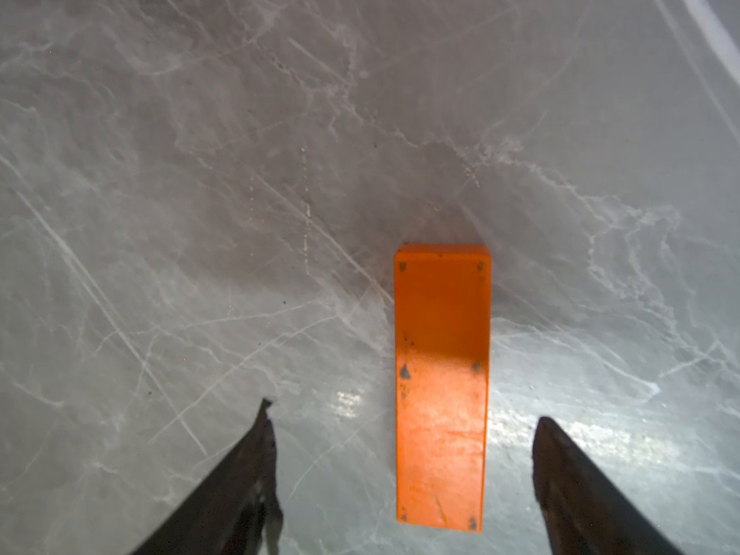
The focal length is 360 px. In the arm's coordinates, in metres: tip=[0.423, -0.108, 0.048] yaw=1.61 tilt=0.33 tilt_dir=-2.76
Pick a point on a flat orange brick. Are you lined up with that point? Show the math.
Flat orange brick: at (441, 387)
Where the gripper would land: (413, 400)
Offset right in the image ~ 0.008 m
Offset up in the image ~ 0.006 m
Image right, in the arm's axes = (cos(yaw), sin(yaw)) = (cos(1.61), sin(1.61)) = (-0.039, 0.999)
Image up, in the arm's axes = (-sin(yaw), cos(yaw)) = (-0.999, -0.039)
Move = offset right * image right + offset up * image up = 0.008 * (-0.039, 0.999) + 0.006 * (-0.999, -0.039) = (-0.006, 0.008) m
New position = tip + move = (0.423, -0.108) + (-0.006, 0.008) = (0.417, -0.100) m
Distance to move = sqrt((-0.006)**2 + 0.008**2) = 0.010 m
Lined up (within 0.02 m)? 0.010 < 0.02, so yes
